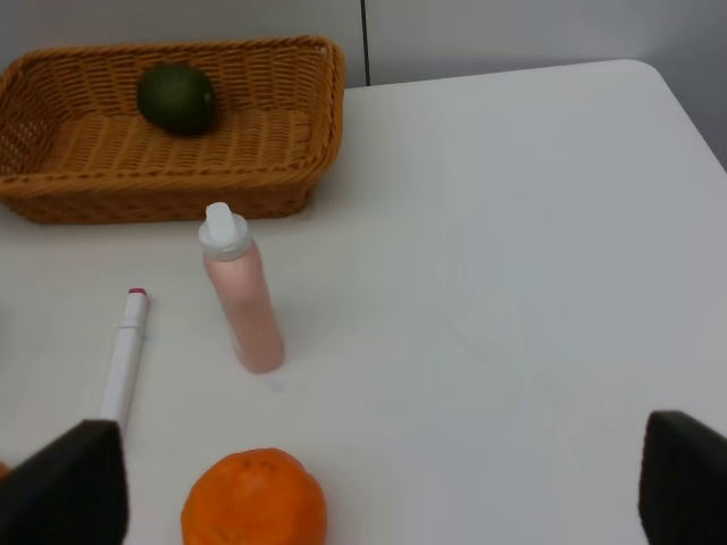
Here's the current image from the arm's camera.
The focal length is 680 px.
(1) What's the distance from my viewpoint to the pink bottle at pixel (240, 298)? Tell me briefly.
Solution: The pink bottle at pixel (240, 298) sits about 37.8 centimetres away.
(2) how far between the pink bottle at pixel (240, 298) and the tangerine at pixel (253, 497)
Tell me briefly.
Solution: They're about 10.6 centimetres apart.
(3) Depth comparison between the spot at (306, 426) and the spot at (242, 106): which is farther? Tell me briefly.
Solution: The farther one is the spot at (242, 106).
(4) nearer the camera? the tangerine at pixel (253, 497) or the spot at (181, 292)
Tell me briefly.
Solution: Looks like the tangerine at pixel (253, 497).
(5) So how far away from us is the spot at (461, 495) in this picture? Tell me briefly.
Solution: 38.7 centimetres from the camera.
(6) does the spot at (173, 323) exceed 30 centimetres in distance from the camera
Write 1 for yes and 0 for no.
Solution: 1
